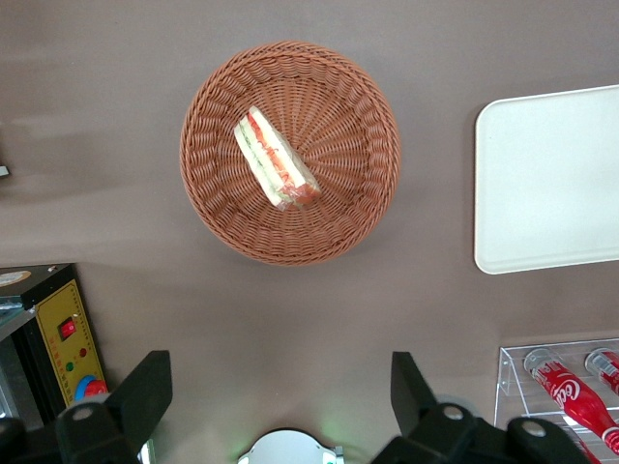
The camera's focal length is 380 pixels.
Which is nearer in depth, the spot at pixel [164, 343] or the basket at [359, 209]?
That would be the basket at [359, 209].
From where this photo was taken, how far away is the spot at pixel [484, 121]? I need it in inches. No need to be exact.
I'd estimate 21 in.
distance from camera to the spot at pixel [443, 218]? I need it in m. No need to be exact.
That's 0.58 m.
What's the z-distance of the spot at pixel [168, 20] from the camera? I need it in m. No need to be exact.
I'd estimate 0.50 m.
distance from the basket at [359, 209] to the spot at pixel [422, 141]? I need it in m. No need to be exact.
About 0.14 m.
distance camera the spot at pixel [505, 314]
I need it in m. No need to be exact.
0.63 m, roughly.
